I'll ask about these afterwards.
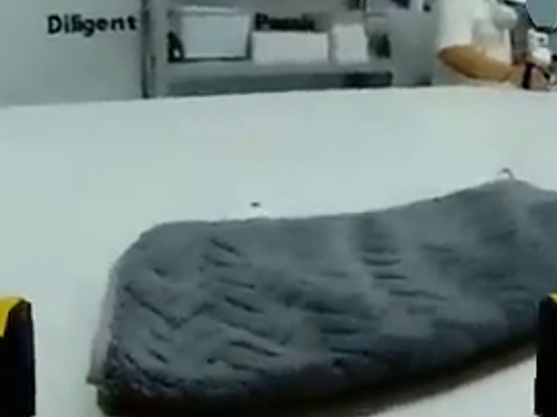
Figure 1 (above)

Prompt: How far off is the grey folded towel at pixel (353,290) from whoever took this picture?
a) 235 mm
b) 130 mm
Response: a) 235 mm

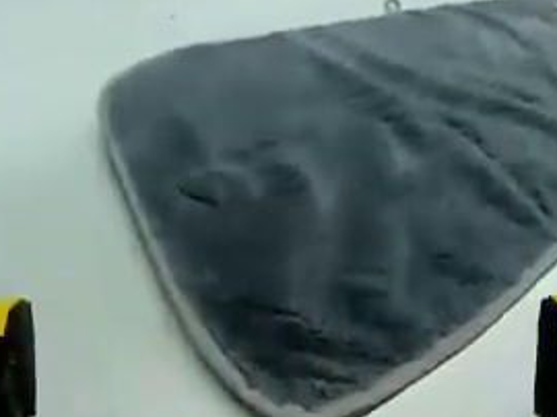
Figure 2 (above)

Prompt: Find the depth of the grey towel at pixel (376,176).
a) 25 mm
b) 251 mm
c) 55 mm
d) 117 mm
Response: b) 251 mm

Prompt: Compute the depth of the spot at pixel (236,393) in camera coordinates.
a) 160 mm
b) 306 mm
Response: a) 160 mm

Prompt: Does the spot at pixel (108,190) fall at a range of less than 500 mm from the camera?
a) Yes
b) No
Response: a) Yes

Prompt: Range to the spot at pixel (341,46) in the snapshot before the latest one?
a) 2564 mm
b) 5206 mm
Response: a) 2564 mm

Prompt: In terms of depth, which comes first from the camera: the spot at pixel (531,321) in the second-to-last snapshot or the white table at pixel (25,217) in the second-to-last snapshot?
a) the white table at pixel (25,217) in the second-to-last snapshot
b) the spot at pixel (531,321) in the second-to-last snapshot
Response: b) the spot at pixel (531,321) in the second-to-last snapshot

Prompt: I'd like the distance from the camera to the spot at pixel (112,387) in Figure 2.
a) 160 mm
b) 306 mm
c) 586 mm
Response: a) 160 mm

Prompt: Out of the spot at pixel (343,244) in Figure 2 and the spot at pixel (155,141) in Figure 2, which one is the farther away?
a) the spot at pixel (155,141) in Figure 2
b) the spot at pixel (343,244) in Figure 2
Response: a) the spot at pixel (155,141) in Figure 2

